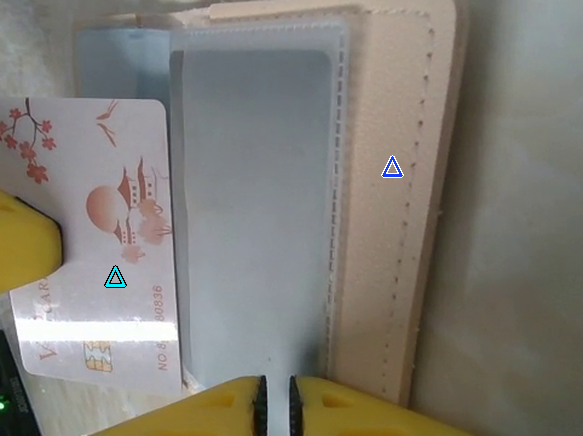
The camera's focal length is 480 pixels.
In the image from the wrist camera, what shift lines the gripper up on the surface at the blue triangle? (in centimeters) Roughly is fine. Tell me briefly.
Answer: Approximately 2 centimeters to the right and 5 centimeters up.
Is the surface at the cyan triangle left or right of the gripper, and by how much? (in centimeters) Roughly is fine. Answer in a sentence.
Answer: It comes to 5 centimeters to the left.
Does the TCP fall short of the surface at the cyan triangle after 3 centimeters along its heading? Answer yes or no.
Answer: yes
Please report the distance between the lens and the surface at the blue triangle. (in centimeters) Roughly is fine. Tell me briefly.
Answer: Somewhere near 7 centimeters.
